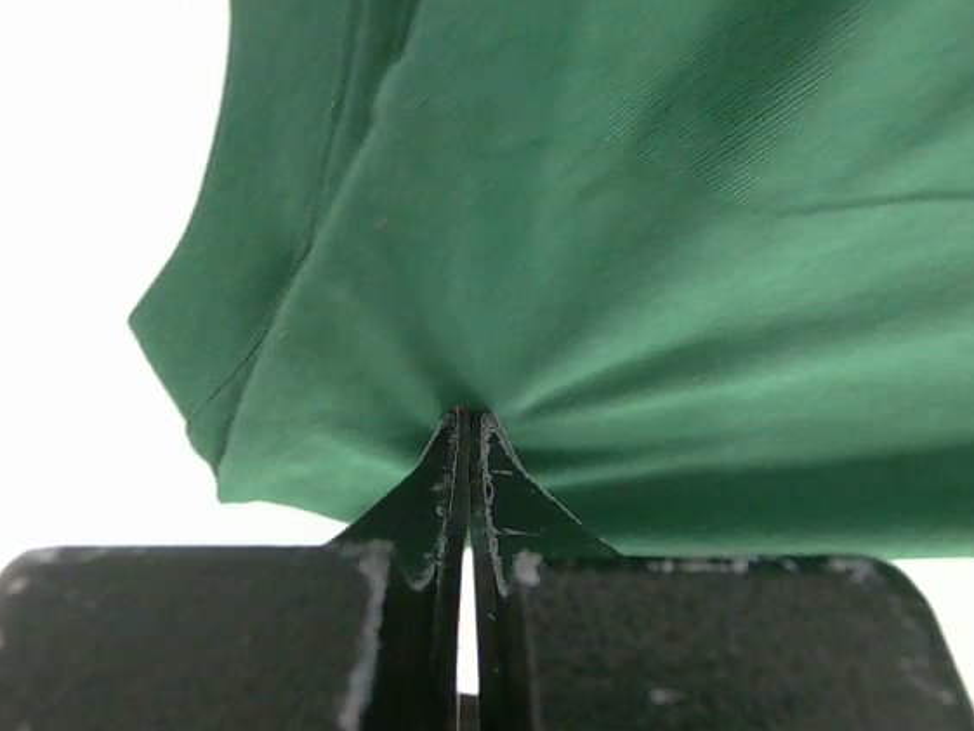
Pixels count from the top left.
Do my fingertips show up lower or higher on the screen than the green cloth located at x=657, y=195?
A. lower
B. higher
A
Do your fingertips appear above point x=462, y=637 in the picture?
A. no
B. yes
B
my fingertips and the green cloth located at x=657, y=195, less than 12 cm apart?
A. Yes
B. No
A
